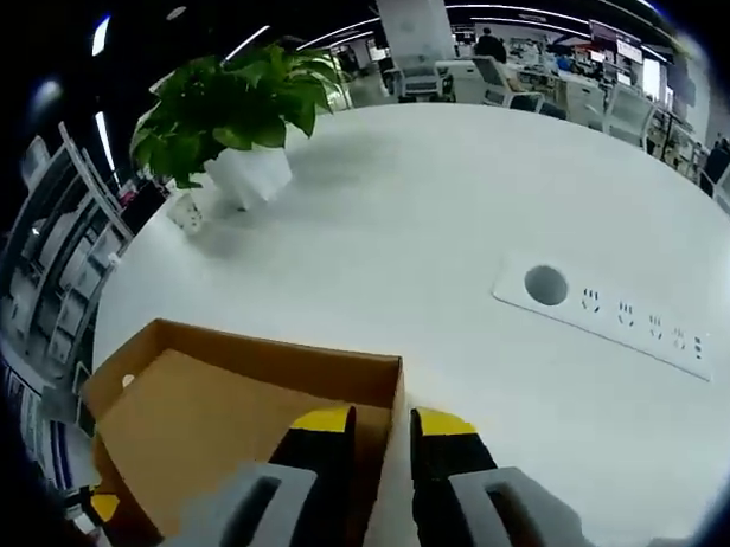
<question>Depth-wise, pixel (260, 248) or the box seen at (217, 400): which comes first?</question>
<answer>The box seen at (217, 400).</answer>
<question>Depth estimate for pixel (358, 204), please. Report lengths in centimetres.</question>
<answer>31.7cm.</answer>
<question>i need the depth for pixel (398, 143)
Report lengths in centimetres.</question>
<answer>42.6cm.</answer>
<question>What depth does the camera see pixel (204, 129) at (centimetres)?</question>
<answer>25.0cm.</answer>
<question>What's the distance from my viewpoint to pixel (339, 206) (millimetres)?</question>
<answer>327mm.</answer>
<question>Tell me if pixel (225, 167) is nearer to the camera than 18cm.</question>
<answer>No.</answer>
